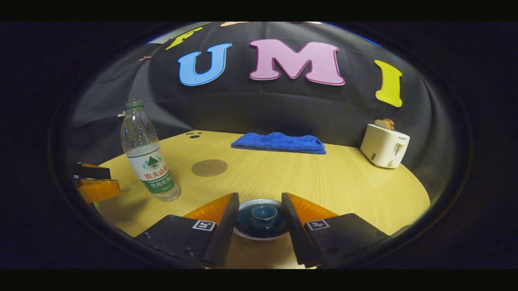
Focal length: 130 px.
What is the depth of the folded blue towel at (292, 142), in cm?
52.0
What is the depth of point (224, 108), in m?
0.578
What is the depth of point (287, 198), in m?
0.126
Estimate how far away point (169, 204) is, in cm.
18.2
